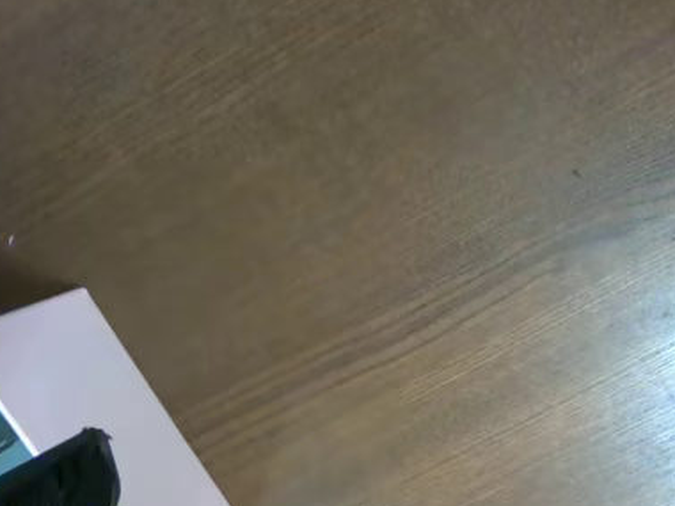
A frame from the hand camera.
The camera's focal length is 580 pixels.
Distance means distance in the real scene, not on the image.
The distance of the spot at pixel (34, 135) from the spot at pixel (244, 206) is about 12.8 cm.
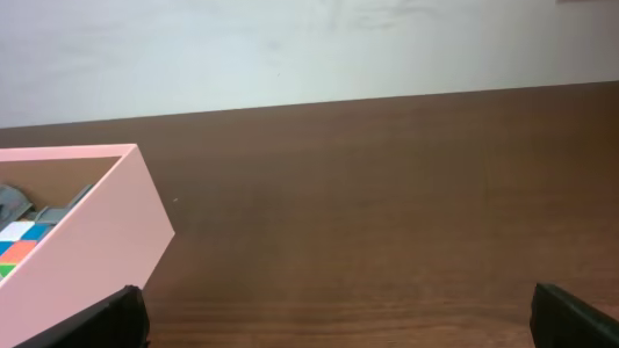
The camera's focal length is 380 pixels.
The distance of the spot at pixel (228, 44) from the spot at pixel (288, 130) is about 16.5 cm.
